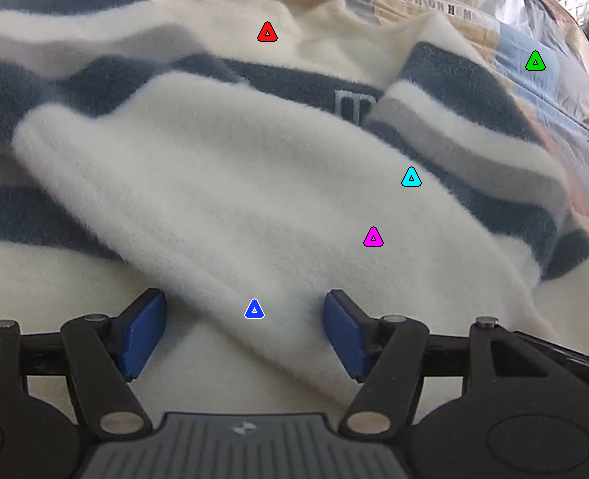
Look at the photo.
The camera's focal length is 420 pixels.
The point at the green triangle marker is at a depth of 62.3 centimetres.
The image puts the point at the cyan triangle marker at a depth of 20.5 centimetres.
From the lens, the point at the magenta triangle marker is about 18.5 centimetres away.
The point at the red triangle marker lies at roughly 34.0 centimetres from the camera.
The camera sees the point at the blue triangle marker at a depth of 14.8 centimetres.
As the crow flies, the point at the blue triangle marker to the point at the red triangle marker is 28.5 centimetres.
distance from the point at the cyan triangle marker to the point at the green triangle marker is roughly 63.7 centimetres
